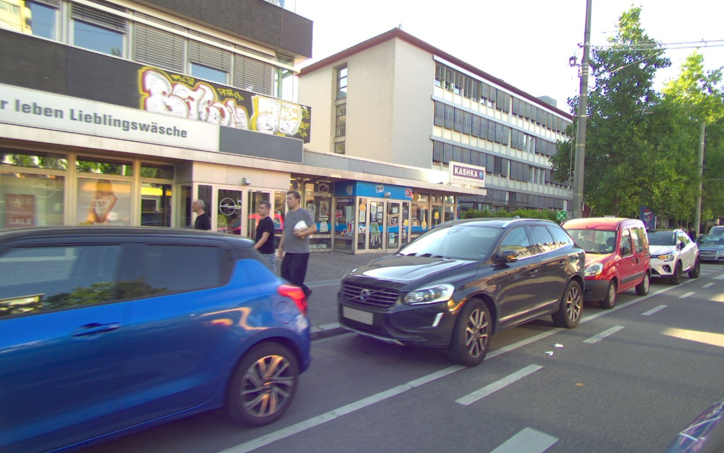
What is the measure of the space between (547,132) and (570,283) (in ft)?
164

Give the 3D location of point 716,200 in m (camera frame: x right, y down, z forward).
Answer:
(35.28, -2.48, 42.19)

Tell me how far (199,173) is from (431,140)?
87.7 feet

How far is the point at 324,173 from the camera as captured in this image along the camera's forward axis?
1466 centimetres

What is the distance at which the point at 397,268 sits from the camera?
4.81 meters

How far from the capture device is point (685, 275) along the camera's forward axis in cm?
1386

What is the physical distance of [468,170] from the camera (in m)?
20.9

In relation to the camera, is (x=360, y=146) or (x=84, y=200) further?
(x=360, y=146)

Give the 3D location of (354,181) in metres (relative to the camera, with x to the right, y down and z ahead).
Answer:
(-0.27, -1.66, 16.06)

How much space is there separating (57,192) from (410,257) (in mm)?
10603

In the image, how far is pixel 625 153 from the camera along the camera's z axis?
24859 millimetres

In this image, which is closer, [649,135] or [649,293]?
[649,293]

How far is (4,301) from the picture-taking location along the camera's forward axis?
127 inches

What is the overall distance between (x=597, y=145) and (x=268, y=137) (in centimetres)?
2124

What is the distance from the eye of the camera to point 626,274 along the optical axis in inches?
345

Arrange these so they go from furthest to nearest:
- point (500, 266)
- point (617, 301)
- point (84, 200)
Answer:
point (84, 200)
point (617, 301)
point (500, 266)

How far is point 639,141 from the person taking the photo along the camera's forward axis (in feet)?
81.2

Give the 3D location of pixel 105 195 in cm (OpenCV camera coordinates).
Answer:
(-711, -82, 1153)

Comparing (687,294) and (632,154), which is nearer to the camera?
(687,294)

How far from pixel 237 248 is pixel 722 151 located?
4866cm

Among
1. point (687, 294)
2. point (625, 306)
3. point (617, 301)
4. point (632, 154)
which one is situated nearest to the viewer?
point (625, 306)

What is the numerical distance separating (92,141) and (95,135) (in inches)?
6.5

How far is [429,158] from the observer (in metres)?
35.6
